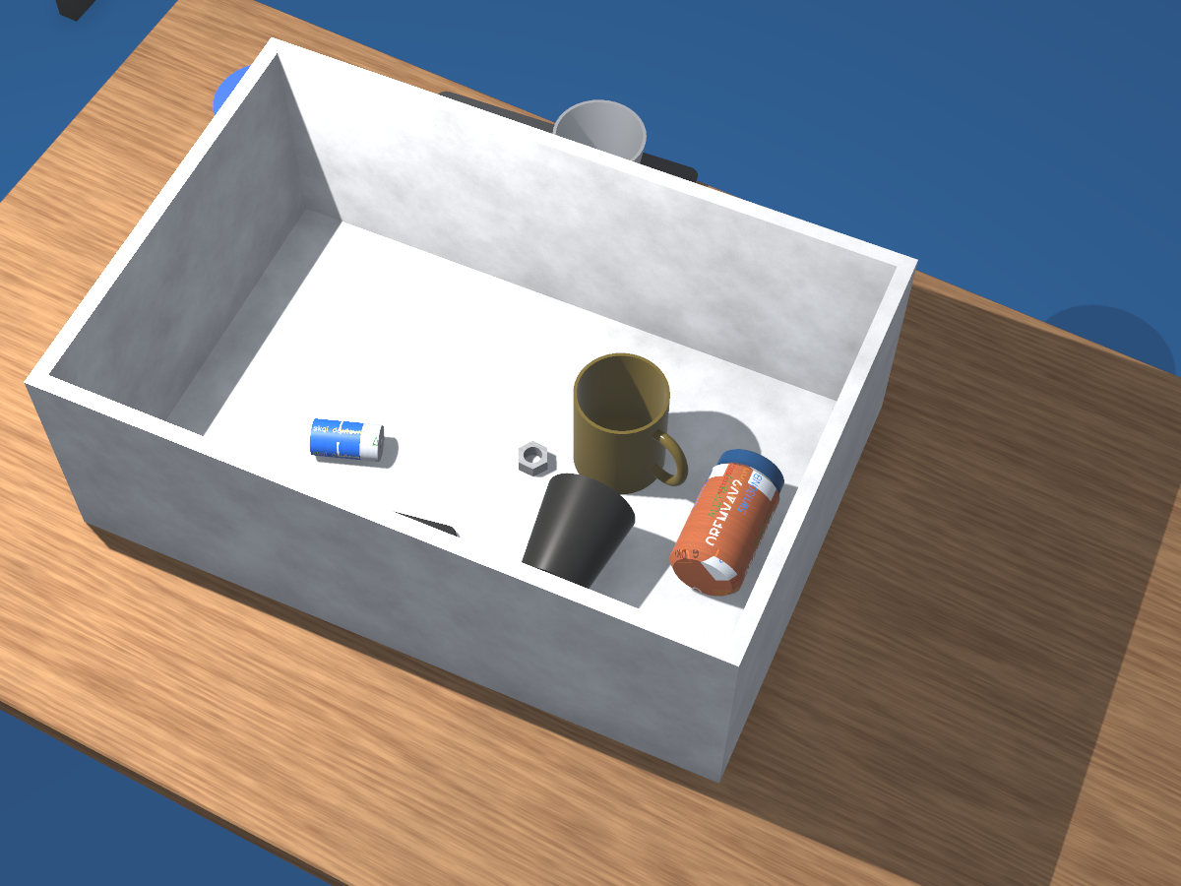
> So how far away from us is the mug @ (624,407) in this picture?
1.75 meters
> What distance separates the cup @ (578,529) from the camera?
1.62 meters
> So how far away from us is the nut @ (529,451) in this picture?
1.74 meters
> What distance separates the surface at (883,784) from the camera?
1.58 meters
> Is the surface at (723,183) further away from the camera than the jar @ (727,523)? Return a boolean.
true
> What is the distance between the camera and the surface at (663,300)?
1.76 meters
